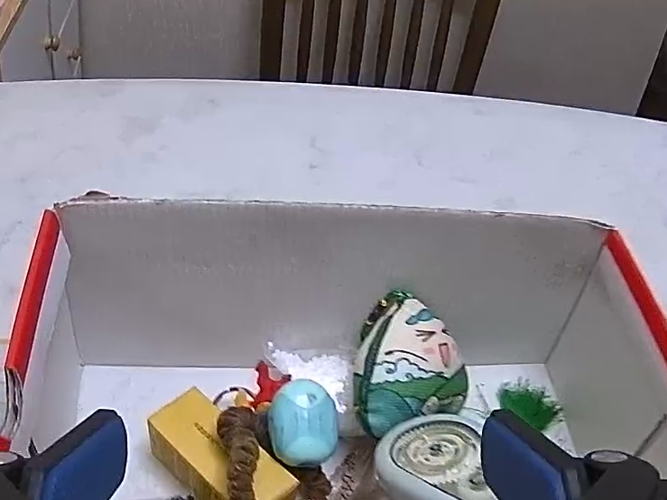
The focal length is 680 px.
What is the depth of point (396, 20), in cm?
122.0
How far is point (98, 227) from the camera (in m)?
0.294
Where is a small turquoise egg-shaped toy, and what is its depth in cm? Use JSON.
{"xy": [304, 412], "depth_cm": 28.8}
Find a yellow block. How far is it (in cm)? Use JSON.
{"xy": [184, 429], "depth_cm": 29.4}
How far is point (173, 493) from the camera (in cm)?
30.2
